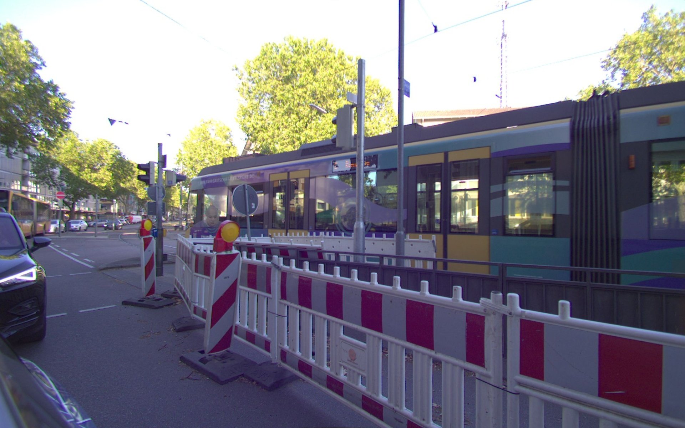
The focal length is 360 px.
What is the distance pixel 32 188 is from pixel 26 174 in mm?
3054

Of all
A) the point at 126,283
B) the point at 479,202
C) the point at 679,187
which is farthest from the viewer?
the point at 126,283

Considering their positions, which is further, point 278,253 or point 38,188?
point 38,188

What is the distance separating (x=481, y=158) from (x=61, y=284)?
9.31 metres

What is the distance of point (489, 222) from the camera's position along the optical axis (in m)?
5.82

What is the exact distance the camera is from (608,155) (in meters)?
4.87

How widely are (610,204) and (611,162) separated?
55 centimetres

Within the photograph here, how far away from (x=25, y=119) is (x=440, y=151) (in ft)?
137

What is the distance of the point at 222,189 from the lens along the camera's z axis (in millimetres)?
11002

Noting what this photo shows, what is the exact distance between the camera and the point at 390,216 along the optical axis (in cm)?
705

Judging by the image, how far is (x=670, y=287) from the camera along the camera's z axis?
4430mm

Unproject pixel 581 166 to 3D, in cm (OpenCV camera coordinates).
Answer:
(353, -65, 515)

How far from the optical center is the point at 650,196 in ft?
15.0

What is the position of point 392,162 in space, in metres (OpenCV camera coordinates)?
(1.10, -0.97, 7.06)

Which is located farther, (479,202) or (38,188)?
(38,188)

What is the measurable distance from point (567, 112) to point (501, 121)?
0.93 meters

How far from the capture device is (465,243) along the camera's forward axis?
6051 millimetres

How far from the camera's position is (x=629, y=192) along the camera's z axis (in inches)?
186

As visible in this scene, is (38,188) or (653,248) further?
(38,188)

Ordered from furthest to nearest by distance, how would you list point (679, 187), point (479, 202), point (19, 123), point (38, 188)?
point (38, 188)
point (19, 123)
point (479, 202)
point (679, 187)

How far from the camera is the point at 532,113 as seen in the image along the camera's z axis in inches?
220

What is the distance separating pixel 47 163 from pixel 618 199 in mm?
77040

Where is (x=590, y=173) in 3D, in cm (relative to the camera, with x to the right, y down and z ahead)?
(353, -53, 496)
